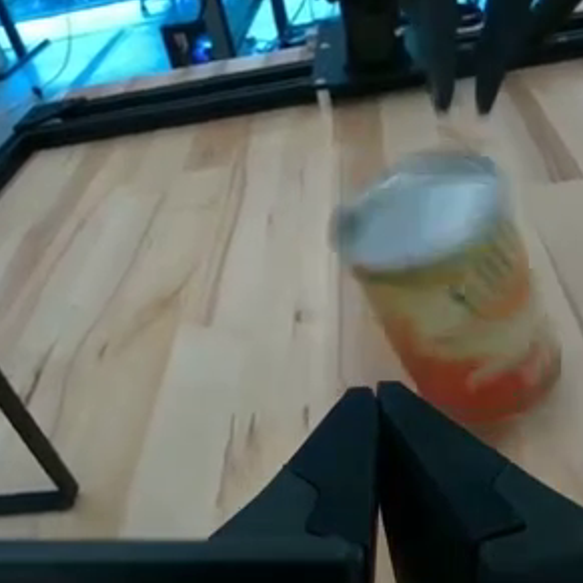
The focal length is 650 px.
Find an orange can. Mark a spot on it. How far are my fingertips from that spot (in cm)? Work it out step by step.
Where the fingertips would meet: at (371, 413), depth ≈ 11.0 cm
Orange can: at (431, 251), depth ≈ 22.0 cm
Ahead = object depth − fingertip depth = 22.0 − 11.0 = 11.0 cm
Right of the fingertips ≈ 3.1 cm
Down from the fingertips ≈ -3.5 cm
Total distance = √(ahead² + right² + down²) = √(11.0² + 3.1² + (-3.5)²) = 12.0 cm
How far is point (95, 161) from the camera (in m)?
0.620
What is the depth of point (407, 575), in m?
0.084
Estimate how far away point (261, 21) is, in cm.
247.6
